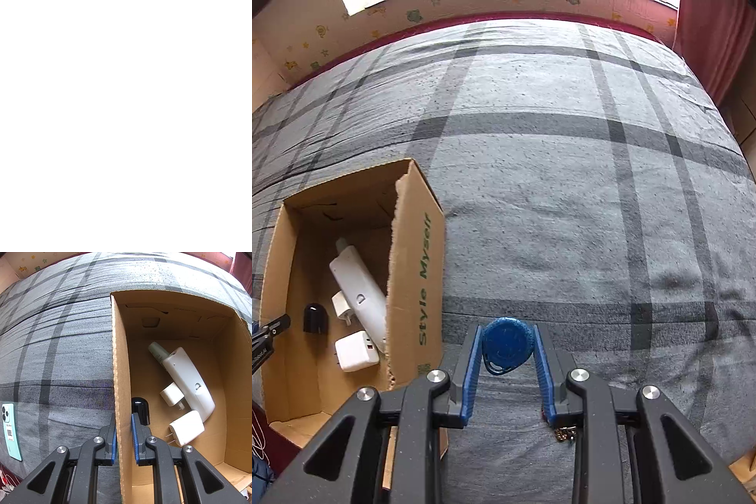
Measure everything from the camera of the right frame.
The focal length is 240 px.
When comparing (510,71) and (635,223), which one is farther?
(510,71)

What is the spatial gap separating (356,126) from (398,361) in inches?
19.64

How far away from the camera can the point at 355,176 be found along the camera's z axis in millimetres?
207

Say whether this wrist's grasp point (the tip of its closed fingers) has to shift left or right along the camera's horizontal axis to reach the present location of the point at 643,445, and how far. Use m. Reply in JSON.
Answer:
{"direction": "right", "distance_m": 0.037}

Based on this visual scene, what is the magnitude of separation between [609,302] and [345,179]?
320 millimetres

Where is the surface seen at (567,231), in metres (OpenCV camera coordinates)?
(0.074, -0.025, 0.275)

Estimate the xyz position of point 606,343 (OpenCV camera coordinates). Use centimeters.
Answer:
(11.1, 9.8, 22.9)

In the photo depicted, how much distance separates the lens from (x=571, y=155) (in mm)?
309

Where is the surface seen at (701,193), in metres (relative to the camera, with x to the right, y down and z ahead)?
(0.310, -0.101, 0.275)

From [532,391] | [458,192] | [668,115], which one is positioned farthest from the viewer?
[668,115]

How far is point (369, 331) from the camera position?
0.767 ft

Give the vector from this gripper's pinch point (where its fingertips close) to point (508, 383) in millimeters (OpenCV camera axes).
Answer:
(1, 92, 99)

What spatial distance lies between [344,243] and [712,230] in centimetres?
53.1

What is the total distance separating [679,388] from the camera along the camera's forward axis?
0.194 meters

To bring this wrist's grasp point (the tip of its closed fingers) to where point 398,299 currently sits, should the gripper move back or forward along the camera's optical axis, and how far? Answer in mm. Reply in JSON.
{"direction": "forward", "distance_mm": 36}

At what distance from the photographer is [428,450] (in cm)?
4.1

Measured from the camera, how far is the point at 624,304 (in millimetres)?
239

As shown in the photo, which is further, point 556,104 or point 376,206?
point 556,104

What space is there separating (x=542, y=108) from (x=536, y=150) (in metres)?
0.101

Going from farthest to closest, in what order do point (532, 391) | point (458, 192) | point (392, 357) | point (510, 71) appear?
point (510, 71), point (458, 192), point (532, 391), point (392, 357)

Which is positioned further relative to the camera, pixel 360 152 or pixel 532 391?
pixel 360 152

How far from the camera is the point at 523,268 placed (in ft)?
0.870

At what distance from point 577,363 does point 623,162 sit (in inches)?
10.91

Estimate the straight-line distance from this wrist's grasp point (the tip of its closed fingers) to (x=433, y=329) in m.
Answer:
0.125

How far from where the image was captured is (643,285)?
0.794 feet

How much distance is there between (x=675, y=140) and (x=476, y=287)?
16.36 inches

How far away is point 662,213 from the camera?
27.1 cm
